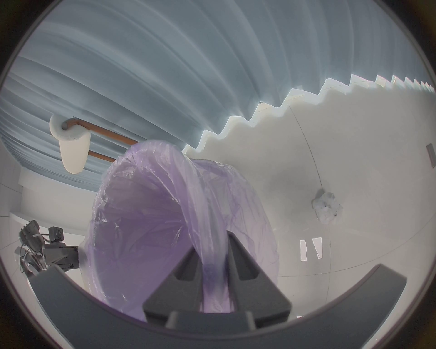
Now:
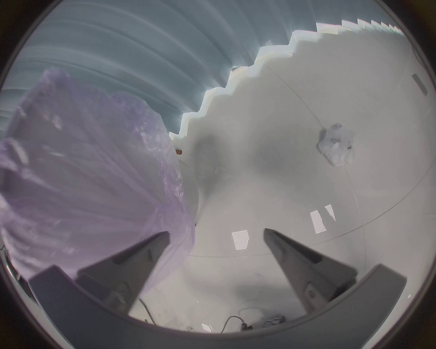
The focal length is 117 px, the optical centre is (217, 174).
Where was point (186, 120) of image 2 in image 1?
[205, 137]
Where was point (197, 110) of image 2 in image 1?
[218, 133]
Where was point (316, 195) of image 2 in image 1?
[299, 239]
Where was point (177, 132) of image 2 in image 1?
[195, 146]
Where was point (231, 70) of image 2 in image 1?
[258, 103]
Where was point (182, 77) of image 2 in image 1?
[211, 100]
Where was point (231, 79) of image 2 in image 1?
[256, 113]
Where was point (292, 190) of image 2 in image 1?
[282, 230]
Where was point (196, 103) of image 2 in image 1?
[219, 126]
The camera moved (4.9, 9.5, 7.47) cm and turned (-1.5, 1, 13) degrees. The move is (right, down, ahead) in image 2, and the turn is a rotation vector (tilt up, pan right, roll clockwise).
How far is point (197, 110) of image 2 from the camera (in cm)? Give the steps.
In image 1: (218, 133)
Lens distortion: too large to triangulate
Depth by eye ~ 61.3 cm
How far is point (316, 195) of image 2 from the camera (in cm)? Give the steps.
In image 1: (299, 239)
Lens distortion: too large to triangulate
Depth by eye ~ 28.2 cm
